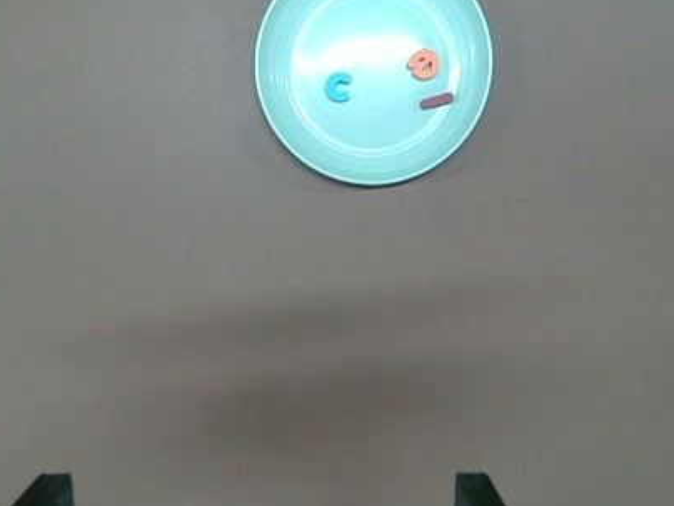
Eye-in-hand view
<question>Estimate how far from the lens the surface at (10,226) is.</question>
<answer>approximately 22.2 in</answer>
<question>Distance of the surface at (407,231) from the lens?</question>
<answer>approximately 23.0 in</answer>
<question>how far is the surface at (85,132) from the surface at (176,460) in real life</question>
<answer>approximately 12.3 in</answer>
